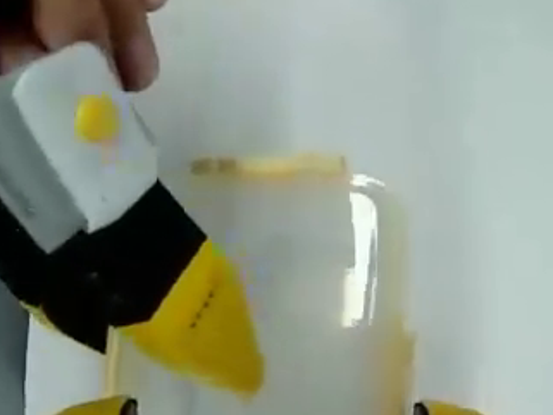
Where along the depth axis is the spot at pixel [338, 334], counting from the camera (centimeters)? about 17.9 centimeters
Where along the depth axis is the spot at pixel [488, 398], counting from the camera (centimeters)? about 14.6 centimeters
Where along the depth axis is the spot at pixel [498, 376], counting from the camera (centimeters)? about 14.9 centimeters
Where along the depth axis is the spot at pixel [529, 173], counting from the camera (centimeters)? about 18.2 centimeters
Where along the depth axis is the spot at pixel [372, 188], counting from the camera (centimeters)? about 20.3 centimeters
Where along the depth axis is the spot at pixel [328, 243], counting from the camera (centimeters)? about 19.9 centimeters
